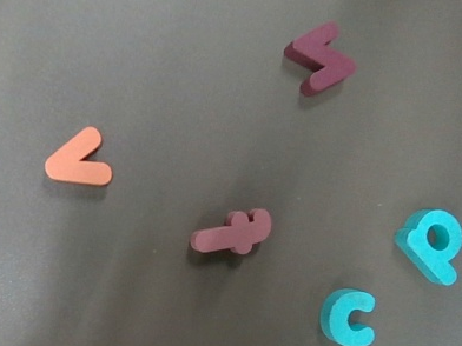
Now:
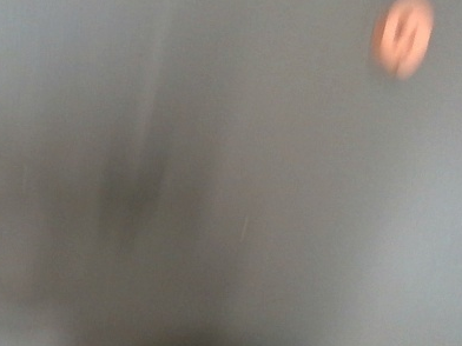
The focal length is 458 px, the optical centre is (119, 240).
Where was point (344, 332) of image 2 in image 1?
out of view
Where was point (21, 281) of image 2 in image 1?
out of view
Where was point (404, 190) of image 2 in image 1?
out of view
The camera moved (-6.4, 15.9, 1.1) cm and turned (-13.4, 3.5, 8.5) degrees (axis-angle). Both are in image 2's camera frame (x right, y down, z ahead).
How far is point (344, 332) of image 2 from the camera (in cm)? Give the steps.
In image 1: out of view, so can't triangulate
Depth by eye ≈ 24.1 cm
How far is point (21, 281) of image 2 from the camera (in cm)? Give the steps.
In image 1: out of view, so can't triangulate
Depth by eye ≈ 19.9 cm
